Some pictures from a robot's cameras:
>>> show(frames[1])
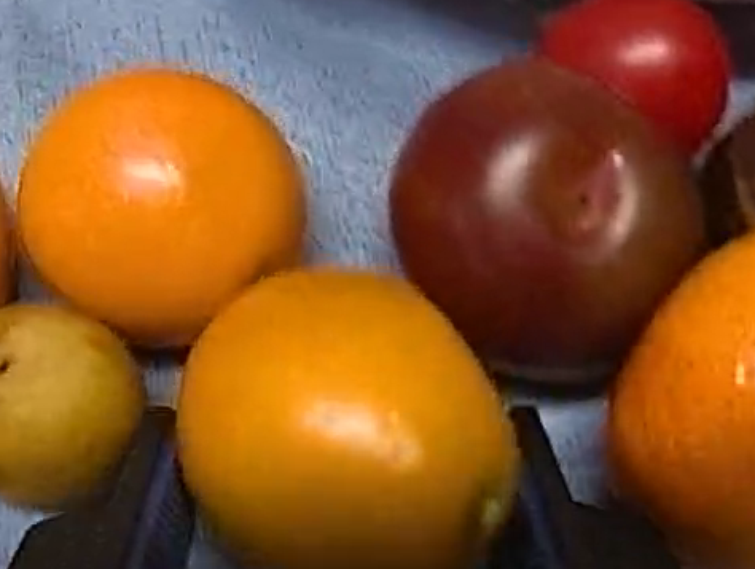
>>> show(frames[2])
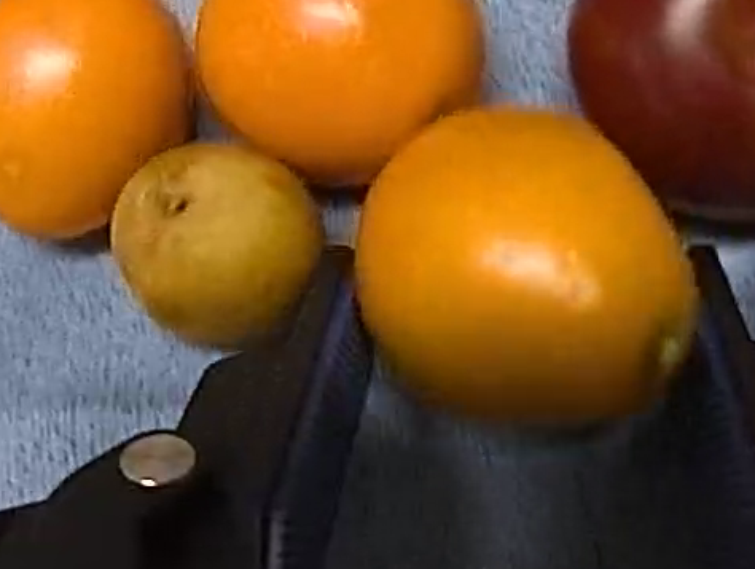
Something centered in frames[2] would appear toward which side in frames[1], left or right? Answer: left
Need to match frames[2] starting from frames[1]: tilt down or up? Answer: down
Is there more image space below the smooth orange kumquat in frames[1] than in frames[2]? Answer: no
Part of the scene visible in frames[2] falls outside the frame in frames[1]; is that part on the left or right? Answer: left
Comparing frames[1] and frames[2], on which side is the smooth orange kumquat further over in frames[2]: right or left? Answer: right
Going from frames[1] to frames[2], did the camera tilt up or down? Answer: down
